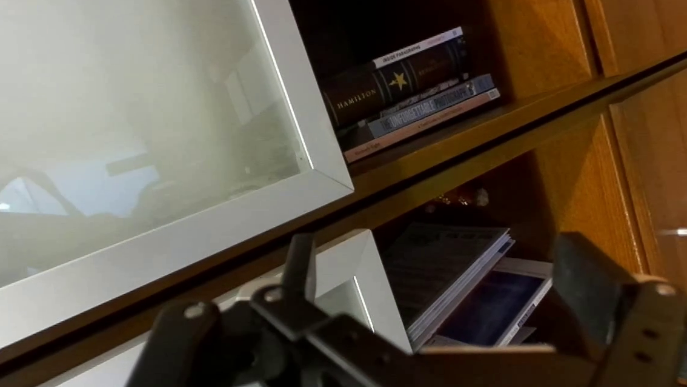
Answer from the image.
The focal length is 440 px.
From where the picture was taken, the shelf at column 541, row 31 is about 0.501 m away.
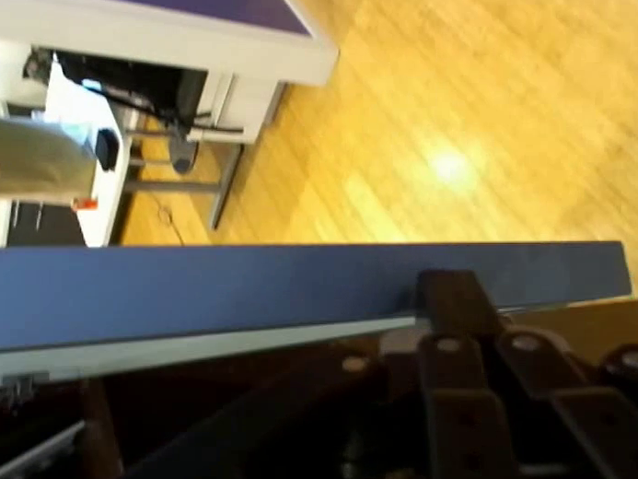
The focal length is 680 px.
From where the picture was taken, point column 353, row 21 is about 2.895 m away.
